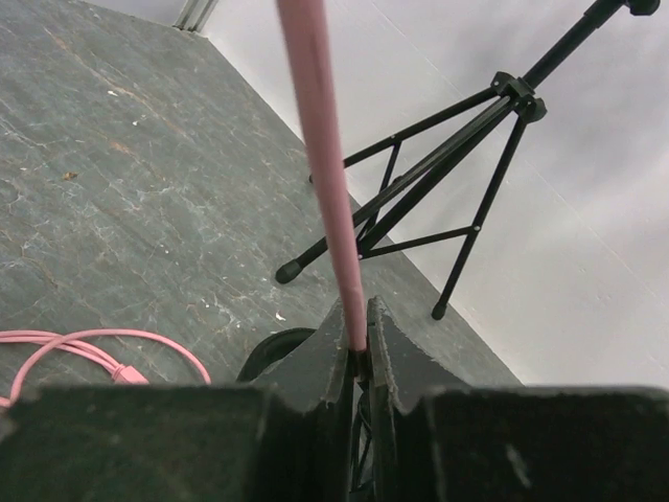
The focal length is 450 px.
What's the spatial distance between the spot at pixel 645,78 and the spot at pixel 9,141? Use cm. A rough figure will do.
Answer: approximately 72cm
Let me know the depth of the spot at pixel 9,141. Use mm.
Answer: approximately 377mm
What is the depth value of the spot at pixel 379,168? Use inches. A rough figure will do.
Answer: approximately 30in
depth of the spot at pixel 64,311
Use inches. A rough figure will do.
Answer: approximately 12in
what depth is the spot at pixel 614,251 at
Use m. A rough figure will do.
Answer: approximately 0.63m
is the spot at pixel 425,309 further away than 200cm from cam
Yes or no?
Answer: no
